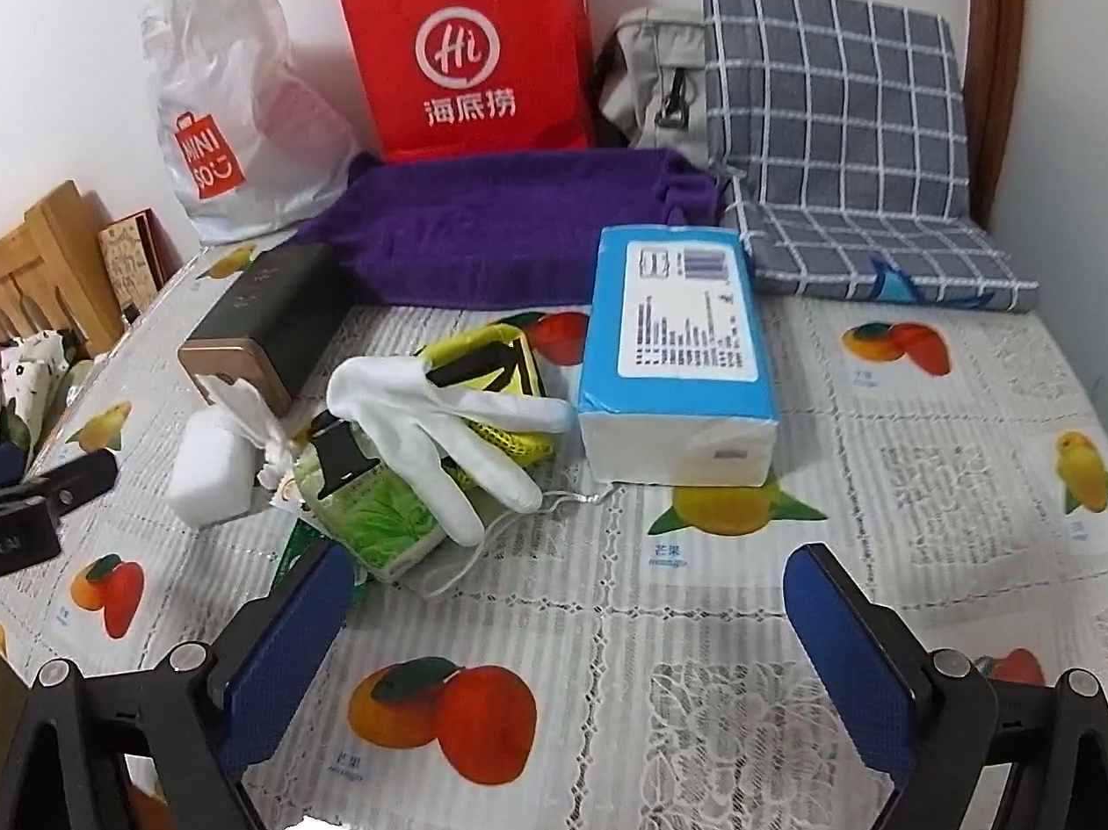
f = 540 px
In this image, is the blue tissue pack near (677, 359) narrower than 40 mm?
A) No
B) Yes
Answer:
A) No
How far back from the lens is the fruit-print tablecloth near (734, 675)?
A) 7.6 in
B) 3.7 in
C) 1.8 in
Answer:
A) 7.6 in
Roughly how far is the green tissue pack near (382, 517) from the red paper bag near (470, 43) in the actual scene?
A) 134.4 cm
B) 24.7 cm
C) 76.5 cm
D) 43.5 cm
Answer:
D) 43.5 cm
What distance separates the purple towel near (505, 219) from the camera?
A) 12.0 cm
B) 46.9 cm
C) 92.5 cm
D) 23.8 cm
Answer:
B) 46.9 cm
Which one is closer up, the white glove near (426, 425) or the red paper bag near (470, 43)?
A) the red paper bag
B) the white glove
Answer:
B) the white glove
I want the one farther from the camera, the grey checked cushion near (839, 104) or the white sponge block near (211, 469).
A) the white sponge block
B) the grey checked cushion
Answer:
B) the grey checked cushion
